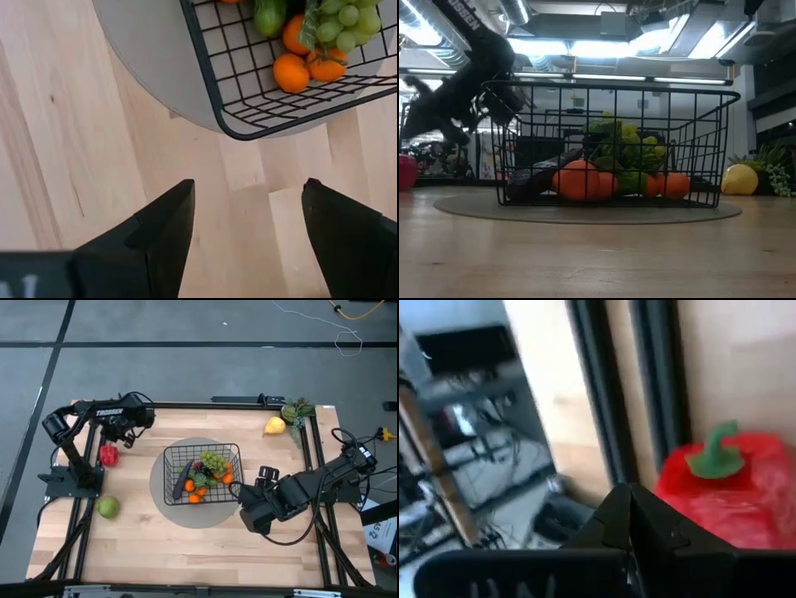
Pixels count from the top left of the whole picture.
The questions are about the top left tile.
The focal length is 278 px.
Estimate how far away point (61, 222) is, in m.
0.29
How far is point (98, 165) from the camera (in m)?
0.30
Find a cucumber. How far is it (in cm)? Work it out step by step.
Pixel: (268, 8)
Endpoints: (253, 13), (286, 13)
Size in pixels = 286 - 253 = 33 px
Real size ~ 3.5 cm
Distance from the camera = focal length * real size / size in pixels = 278 * 3.5 / 33 = 29.5 cm
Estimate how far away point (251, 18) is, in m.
0.32
